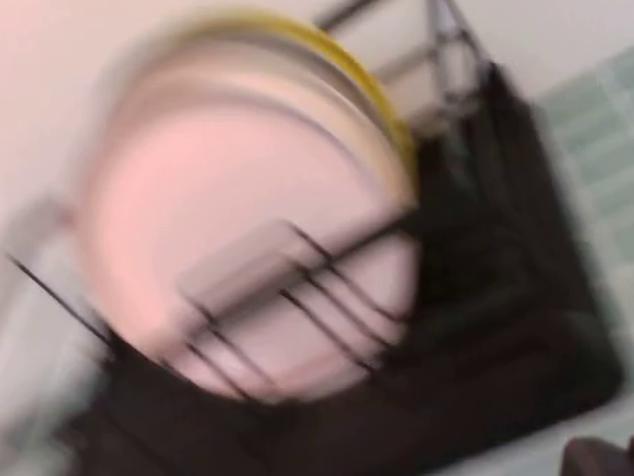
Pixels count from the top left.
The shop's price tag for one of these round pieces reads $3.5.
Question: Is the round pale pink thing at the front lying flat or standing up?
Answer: It is standing up on its edge.

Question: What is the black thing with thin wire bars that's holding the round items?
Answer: It is a dish rack.

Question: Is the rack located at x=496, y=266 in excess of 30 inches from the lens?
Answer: No

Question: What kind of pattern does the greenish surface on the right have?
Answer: It has a tiled grid pattern with pale lines between the green blocks.

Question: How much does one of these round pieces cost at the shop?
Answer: $3.5

